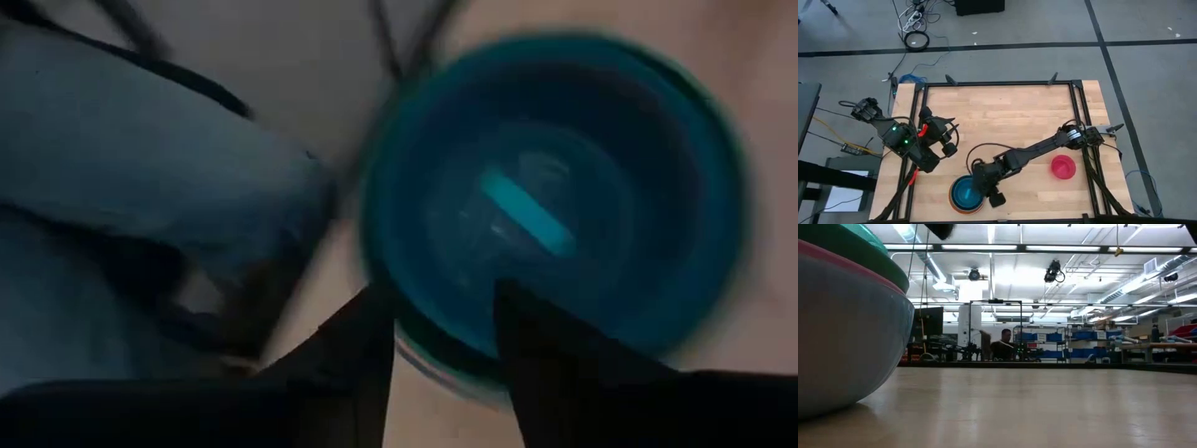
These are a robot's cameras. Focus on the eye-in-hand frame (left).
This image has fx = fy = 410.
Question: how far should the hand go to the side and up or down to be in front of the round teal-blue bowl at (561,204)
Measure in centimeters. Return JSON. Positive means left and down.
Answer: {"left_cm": -6.1, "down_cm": -0.1}

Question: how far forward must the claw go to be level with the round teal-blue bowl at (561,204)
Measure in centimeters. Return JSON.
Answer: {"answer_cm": 7.7}

